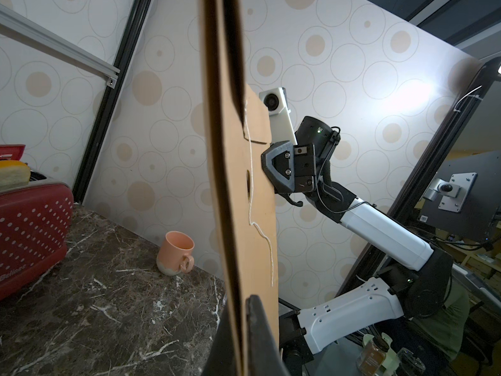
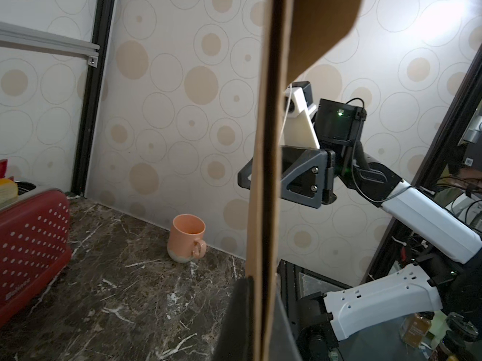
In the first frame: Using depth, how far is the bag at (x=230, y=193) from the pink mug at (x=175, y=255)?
57.9 centimetres
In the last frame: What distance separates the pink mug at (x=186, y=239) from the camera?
63.5 centimetres
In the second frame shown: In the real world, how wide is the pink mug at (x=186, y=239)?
9.5 centimetres
